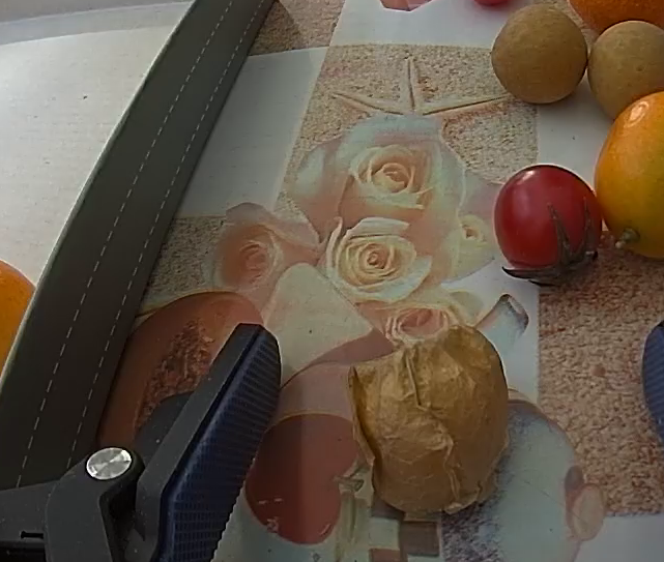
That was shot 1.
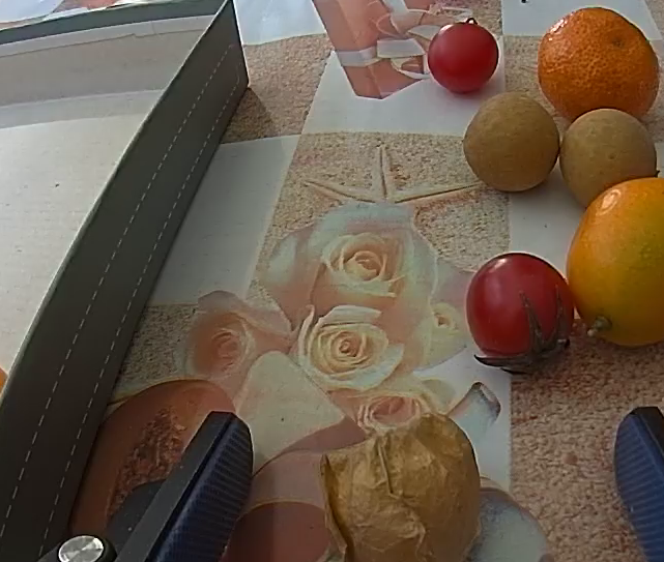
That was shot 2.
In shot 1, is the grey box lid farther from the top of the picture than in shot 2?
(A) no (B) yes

A

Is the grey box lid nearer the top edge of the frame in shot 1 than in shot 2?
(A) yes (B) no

A

